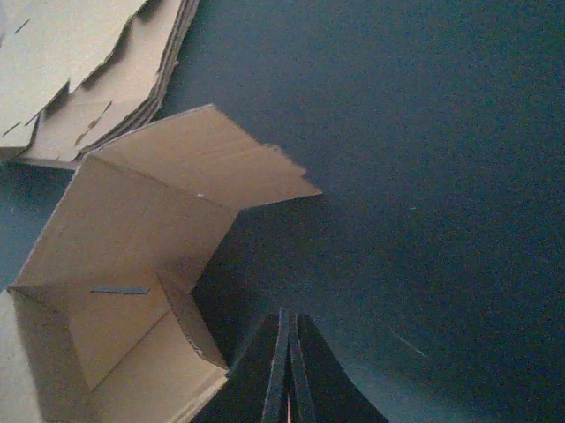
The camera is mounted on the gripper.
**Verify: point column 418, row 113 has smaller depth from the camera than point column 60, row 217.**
no

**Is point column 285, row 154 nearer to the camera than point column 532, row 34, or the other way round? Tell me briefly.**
Closer: point column 532, row 34

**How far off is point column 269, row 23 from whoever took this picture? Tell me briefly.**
Depth: 22.1 cm.

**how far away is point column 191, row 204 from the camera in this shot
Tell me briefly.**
About 16.2 cm.

